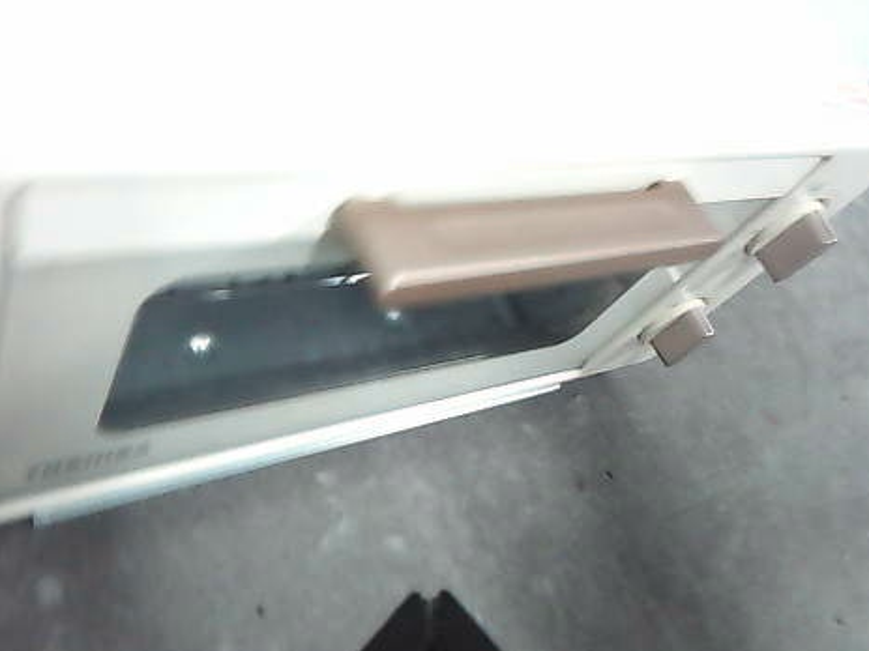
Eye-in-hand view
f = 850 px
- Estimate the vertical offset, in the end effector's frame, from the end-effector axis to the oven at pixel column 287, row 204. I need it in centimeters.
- Up: 4.6 centimeters.
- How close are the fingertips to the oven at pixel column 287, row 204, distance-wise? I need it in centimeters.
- 11.7 centimeters.
